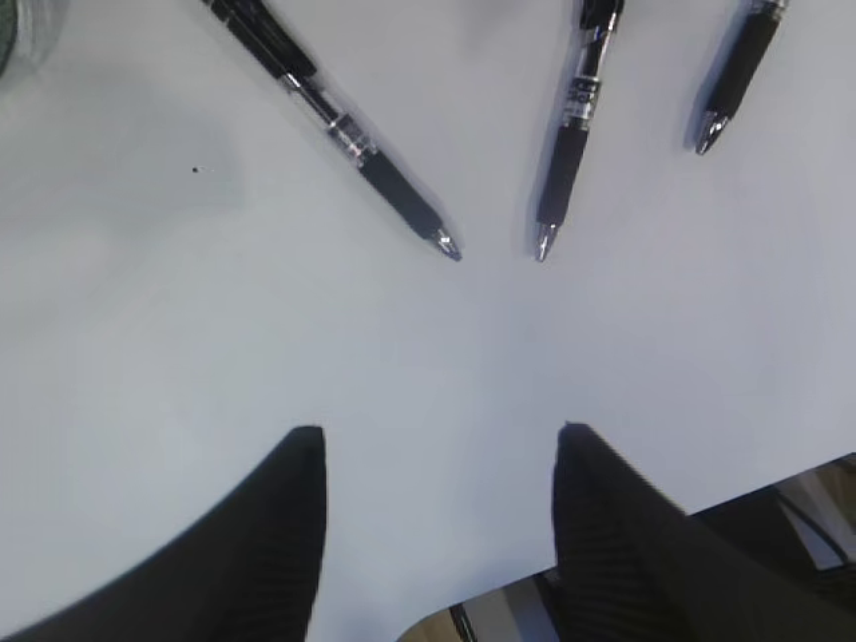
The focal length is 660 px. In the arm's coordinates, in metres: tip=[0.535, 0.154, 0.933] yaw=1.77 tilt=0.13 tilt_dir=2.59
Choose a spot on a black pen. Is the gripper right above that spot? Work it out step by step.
Black pen: pixel (260, 23)
Spot straight below the gripper: (403, 271)
Gap right in the picture ≈ -0.052 m
Gap up in the picture ≈ 0.093 m
Picture right, in the arm's axes = (cos(yaw), sin(yaw)) = (cos(1.77), sin(1.77)) = (-0.198, 0.980)
Picture up, in the arm's axes = (-sin(yaw), cos(yaw)) = (-0.980, -0.198)
Move = gap right × picture right + gap up × picture up = -0.052 × (-0.198, 0.980) + 0.093 × (-0.980, -0.198) = (-0.081, -0.069) m
Goal = tip + move = (0.535, 0.154) + (-0.081, -0.069) = (0.454, 0.085) m
Distance to move = √((-0.081)² + (-0.069)²) = 0.106 m
Lined up (within 0.02 m)? 0.106 ≥ 0.02, so no
